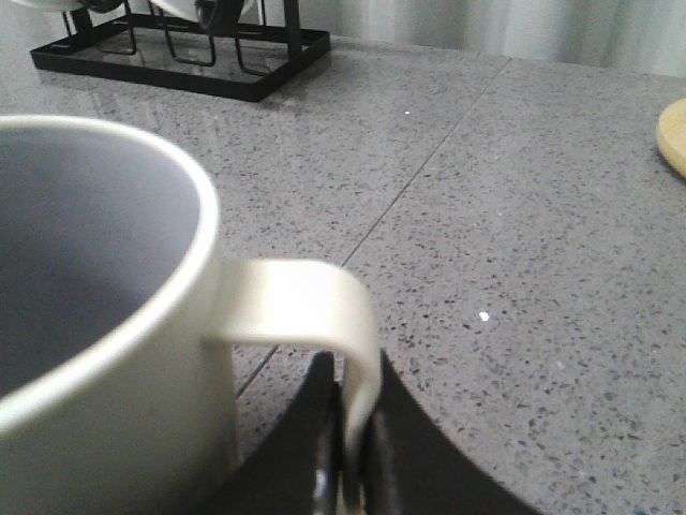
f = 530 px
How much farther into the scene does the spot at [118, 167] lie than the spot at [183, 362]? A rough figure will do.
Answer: Approx. 3 cm
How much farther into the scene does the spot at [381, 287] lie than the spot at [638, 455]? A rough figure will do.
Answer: Approx. 6 cm
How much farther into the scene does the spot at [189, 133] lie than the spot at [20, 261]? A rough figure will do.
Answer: Approx. 23 cm
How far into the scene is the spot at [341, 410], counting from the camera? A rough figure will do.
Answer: Approx. 9 cm
